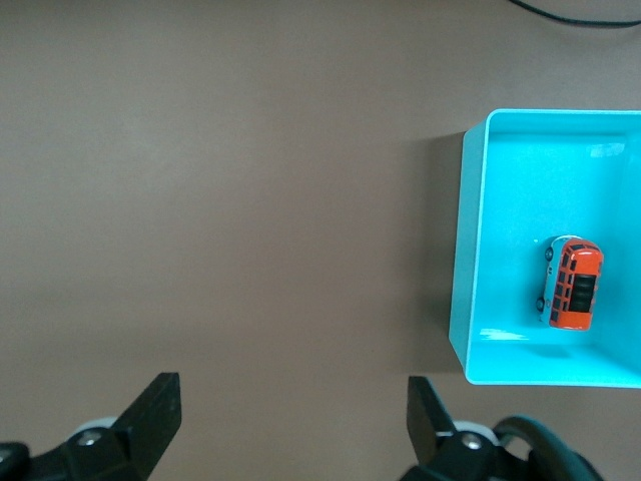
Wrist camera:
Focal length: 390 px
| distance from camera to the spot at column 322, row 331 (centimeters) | 56 |
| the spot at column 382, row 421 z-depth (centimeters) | 58 |
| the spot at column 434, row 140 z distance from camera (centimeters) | 51 |
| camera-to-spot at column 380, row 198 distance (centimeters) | 53 |
